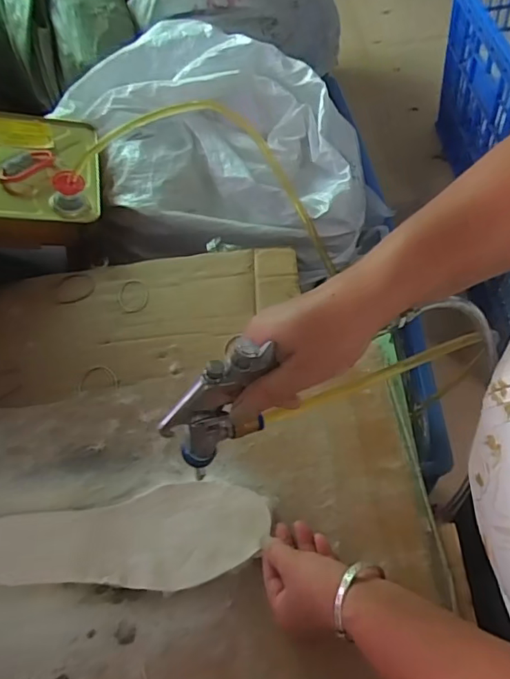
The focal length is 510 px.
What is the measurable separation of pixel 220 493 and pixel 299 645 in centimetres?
15.1

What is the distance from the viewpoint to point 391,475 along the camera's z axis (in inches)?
20.84

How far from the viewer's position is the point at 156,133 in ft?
2.76

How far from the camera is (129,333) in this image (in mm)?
665

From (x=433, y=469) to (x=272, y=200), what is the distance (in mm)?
470

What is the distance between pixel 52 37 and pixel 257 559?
105.3 cm

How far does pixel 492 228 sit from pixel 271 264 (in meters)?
0.39

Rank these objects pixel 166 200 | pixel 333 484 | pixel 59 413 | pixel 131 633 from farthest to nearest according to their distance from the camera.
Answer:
1. pixel 166 200
2. pixel 59 413
3. pixel 333 484
4. pixel 131 633

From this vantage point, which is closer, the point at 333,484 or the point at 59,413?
the point at 333,484

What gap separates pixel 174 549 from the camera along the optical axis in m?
0.49

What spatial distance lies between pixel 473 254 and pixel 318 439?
0.28 metres

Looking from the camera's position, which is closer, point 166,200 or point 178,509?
point 178,509

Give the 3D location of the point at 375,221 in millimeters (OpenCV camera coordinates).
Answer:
(236, -231, 1001)

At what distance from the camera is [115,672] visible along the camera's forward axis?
0.45 m

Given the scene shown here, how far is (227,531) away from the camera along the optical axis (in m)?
0.50

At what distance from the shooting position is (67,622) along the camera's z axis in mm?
475

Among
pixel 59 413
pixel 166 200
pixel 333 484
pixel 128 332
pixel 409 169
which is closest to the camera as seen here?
pixel 333 484

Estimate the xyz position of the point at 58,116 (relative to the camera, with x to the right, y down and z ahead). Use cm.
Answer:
(-33.8, -38.3, 88.0)

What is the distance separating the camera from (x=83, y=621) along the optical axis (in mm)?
474

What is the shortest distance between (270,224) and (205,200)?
0.352 feet

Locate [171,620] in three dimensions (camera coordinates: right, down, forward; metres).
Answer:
(-0.077, 0.260, 0.474)

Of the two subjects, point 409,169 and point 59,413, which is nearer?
point 59,413

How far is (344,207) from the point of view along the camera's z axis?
2.554 ft
